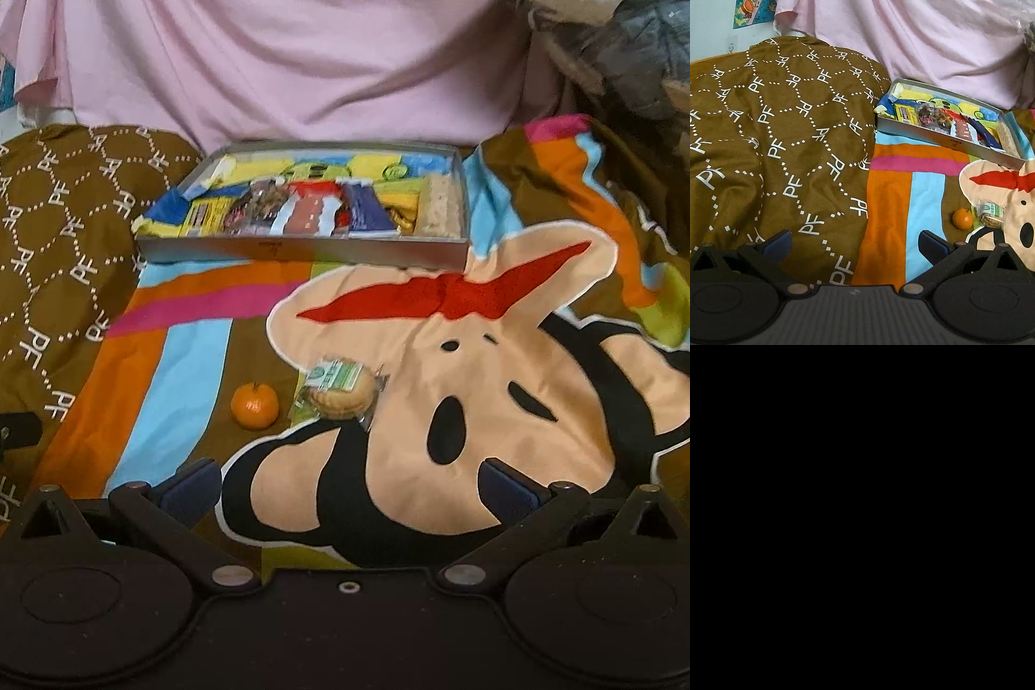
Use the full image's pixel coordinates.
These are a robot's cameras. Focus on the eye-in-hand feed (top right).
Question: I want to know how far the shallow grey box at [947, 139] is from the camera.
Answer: It's 14.6 inches away.

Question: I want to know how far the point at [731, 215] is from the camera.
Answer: It's 6.1 inches away.

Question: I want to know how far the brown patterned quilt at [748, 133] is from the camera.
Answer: It's 10.1 inches away.

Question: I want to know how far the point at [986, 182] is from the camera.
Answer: It's 13.2 inches away.

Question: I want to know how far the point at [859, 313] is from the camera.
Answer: It's 1.9 inches away.

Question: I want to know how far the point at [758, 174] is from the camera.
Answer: It's 8.1 inches away.

